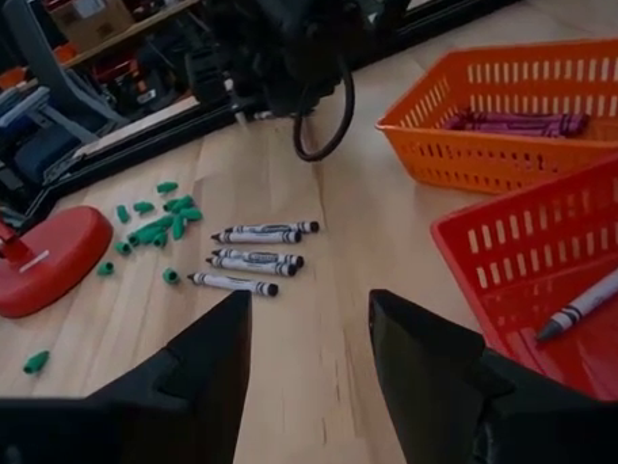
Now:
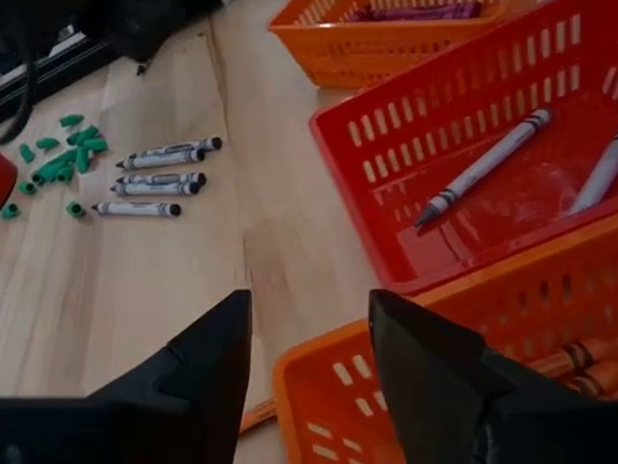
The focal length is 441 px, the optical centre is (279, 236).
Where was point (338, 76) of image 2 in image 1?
[439, 175]
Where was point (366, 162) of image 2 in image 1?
[480, 268]
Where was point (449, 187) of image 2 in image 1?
[572, 305]
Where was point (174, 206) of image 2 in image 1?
[272, 286]
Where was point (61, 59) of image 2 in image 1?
[160, 128]
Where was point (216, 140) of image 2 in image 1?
[313, 224]
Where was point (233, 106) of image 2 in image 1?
[329, 191]
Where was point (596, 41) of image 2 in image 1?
out of view
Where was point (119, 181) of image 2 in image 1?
[216, 253]
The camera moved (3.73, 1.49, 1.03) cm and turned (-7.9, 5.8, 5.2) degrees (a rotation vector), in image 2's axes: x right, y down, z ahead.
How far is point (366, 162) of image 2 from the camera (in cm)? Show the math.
Match in image 1: (480, 268)
Lens distortion: small
With the camera's turn undone = (480, 268) rotated by (7.9, -5.8, -5.2) degrees = (428, 191)
Parallax in x = 428 - 366 = 62 px
Pixels from centre = 428 - 279 = 149 px
Depth = (focal length * move right - pixels from centre * move ahead) / parallax = (441 * 3.73 - 149 * 1.03) / 62 = (1644.93 - 153.47) / 62 = 1491.46 / 62 = 24.1 cm
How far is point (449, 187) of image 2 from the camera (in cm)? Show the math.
Match in image 1: (572, 305)
Lens distortion: small
With the camera's turn undone = (572, 305) rotated by (7.9, -5.8, -5.2) degrees = (512, 218)
Parallax in x = 512 - 449 = 63 px
Pixels from centre = 512 - 279 = 233 px
Depth = (focal length * move right - pixels from centre * move ahead) / parallax = (441 * 3.73 - 233 * 1.03) / 63 = (1644.93 - 239.99) / 63 = 1404.94 / 63 = 22.3 cm
